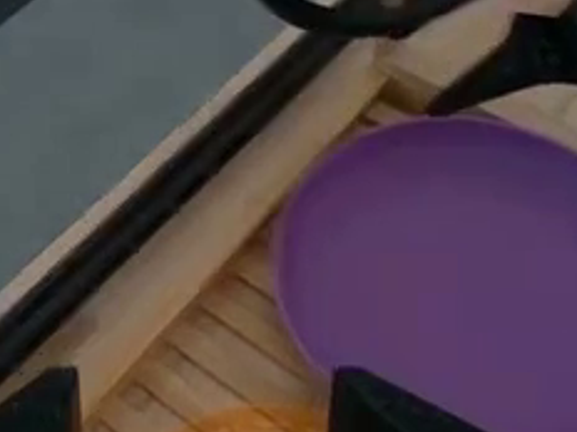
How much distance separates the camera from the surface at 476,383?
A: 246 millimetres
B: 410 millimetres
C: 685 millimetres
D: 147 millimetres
B

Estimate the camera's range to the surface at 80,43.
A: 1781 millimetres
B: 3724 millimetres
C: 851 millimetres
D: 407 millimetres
A

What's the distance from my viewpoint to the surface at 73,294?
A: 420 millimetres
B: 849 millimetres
A

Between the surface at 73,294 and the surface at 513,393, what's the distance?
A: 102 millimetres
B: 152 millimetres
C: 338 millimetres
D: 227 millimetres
D

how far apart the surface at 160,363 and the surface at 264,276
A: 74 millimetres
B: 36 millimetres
A

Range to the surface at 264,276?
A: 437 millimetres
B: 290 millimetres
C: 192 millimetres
A

